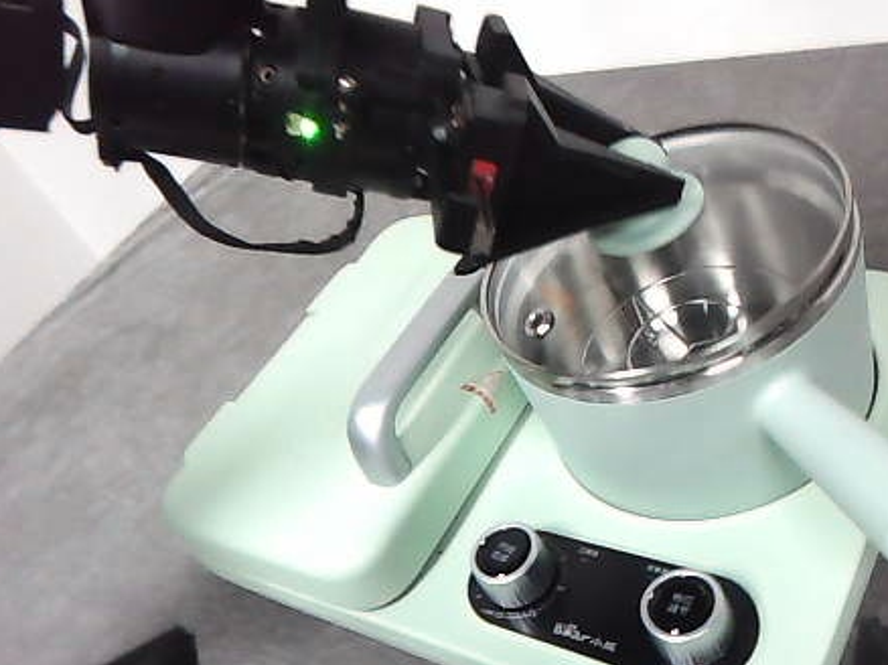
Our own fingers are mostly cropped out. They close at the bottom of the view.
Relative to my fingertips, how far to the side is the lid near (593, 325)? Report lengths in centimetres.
Right by 2.9 cm.

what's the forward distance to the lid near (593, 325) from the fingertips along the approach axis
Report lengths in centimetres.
Around 28.2 cm.

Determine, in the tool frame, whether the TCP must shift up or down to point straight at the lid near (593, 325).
Down.

